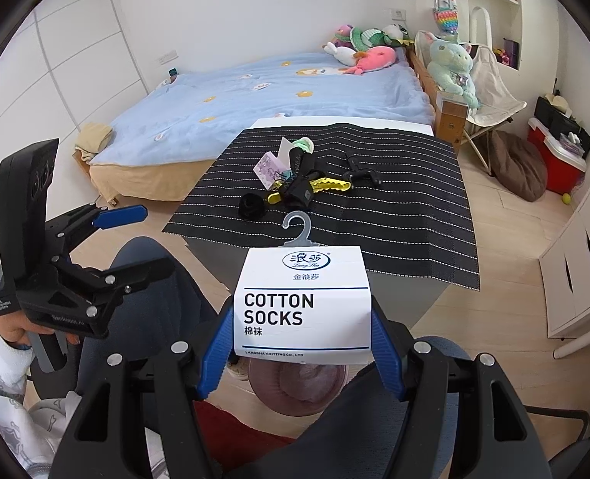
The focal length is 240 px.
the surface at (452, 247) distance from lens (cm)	22.2
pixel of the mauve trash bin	(295, 389)
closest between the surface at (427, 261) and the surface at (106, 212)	surface at (106, 212)
